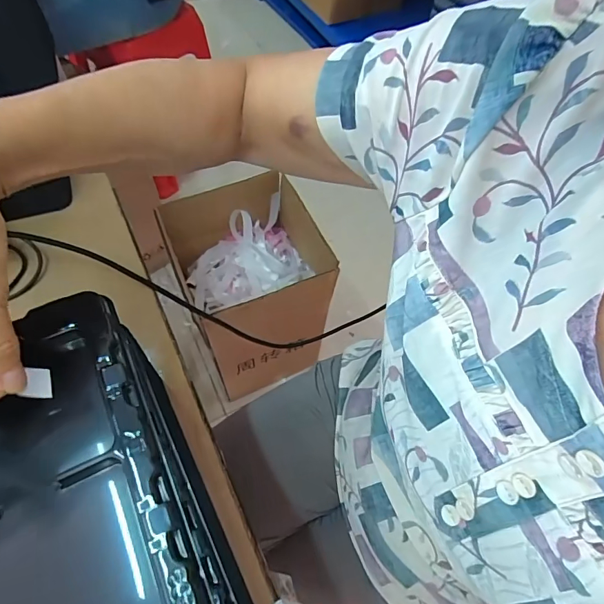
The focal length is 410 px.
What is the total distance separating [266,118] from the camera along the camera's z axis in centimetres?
30.7

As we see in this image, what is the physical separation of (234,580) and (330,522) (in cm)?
22.1

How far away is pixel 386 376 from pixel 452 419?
58 millimetres

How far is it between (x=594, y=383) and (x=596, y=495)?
0.196 ft

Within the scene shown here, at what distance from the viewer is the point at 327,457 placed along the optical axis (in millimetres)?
481

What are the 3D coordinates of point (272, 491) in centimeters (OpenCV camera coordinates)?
(-3.4, 21.7, 47.3)

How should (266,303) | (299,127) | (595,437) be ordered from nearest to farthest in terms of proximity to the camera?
1. (595,437)
2. (299,127)
3. (266,303)

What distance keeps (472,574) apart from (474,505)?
0.046 metres

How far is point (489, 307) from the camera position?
0.243m

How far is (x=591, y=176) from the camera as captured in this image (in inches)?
7.68

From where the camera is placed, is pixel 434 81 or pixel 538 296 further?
pixel 434 81

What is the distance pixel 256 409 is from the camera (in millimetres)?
539

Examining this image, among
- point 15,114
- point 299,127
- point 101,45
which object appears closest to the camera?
point 15,114

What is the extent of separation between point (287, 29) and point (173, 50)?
1.182 m

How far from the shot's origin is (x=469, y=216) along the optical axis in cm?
23.8

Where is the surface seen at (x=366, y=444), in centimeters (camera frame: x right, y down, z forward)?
(6.5, 14.3, 41.6)

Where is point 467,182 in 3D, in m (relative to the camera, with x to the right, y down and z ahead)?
(0.091, -0.066, 0.229)

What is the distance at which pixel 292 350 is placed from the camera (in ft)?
3.306

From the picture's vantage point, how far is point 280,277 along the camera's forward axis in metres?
0.863

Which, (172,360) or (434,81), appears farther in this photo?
(172,360)

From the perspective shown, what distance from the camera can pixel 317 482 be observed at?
1.569 feet

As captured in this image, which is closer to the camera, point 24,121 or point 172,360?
point 24,121

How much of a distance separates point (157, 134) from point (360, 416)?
328 millimetres
